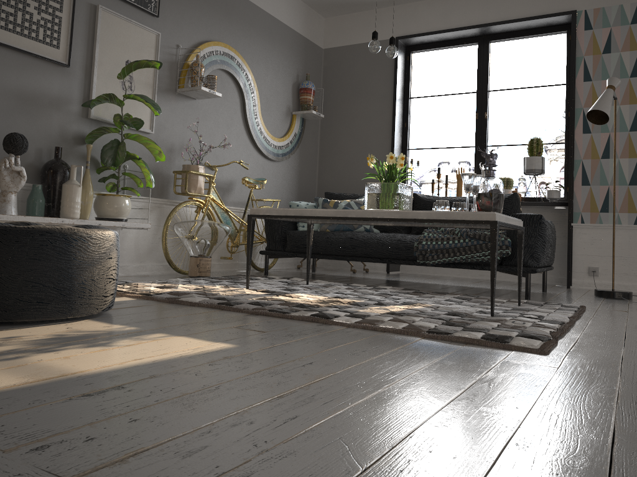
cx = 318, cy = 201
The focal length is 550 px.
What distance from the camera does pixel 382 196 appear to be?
10.4ft

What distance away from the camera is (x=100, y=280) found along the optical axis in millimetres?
2069

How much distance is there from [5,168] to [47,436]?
104 inches

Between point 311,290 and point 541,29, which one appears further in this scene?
point 541,29

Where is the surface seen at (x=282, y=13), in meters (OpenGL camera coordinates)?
(-0.39, 1.99, -5.85)

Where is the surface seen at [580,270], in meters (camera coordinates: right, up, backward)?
(2.40, -0.64, -5.03)

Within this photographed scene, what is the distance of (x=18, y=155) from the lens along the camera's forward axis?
3.19 m

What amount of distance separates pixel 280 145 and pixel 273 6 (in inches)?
56.6

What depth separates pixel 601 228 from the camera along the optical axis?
498cm

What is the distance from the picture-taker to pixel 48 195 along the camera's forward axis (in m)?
3.39

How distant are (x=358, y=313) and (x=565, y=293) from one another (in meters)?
2.66

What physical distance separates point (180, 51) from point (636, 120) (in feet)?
13.2

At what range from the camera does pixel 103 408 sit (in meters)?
1.06

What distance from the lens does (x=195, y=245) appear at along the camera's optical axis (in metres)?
4.06

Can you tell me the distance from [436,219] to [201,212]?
7.62 ft

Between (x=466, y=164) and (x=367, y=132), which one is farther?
(x=466, y=164)

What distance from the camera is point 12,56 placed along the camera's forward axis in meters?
3.33

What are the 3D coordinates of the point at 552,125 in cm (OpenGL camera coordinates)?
(1461, 470, -3432)

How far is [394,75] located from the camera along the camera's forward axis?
6134mm

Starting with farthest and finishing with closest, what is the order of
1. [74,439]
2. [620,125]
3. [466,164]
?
[466,164]
[620,125]
[74,439]

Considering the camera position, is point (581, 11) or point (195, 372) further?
point (581, 11)

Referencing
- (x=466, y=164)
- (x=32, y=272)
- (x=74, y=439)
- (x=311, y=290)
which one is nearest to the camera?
(x=74, y=439)

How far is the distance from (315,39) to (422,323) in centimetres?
491
